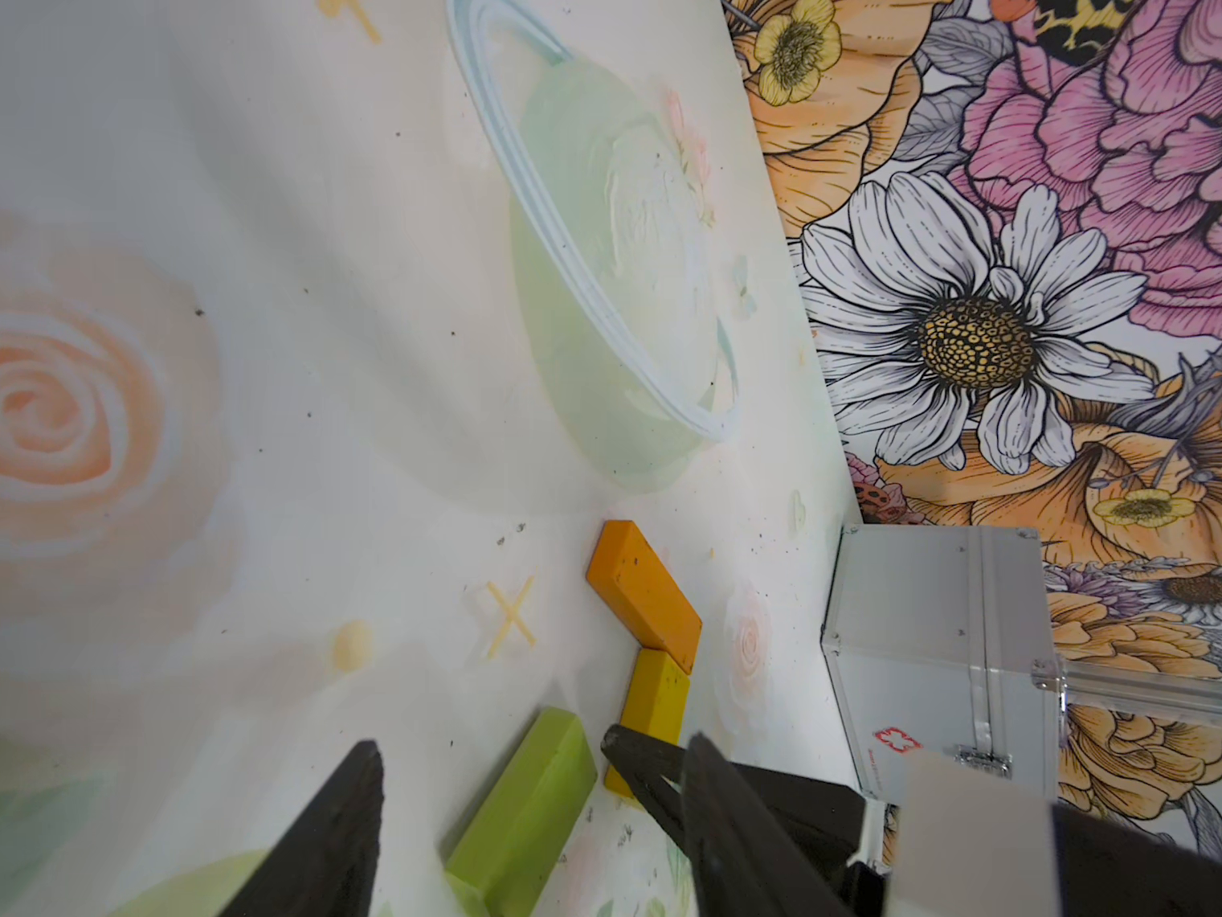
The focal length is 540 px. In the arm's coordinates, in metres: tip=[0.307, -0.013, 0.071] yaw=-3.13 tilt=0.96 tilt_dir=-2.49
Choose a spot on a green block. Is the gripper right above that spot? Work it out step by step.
Green block: at (527, 809)
Spot straight below the gripper: (338, 683)
Gap right in the picture ≈ 0.059 m
Gap up in the picture ≈ -0.050 m
Picture right, in the arm's axes = (cos(yaw), sin(yaw)) = (cos(-3.13), sin(-3.13)) = (-1.000, -0.012)
Picture up, in the arm's axes = (-sin(yaw), cos(yaw)) = (0.012, -1.000)
Move = gap right * picture right + gap up * picture up = 0.059 * (-1.000, -0.012) + (-0.050) * (0.012, -1.000) = (-0.060, 0.049) m
New position = tip + move = (0.307, -0.013) + (-0.060, 0.049) = (0.247, 0.036) m
Distance to move = sqrt((-0.060)^2 + 0.049^2) = 0.077 m
Lined up (within 0.02 m)? 0.077 >= 0.02, so no
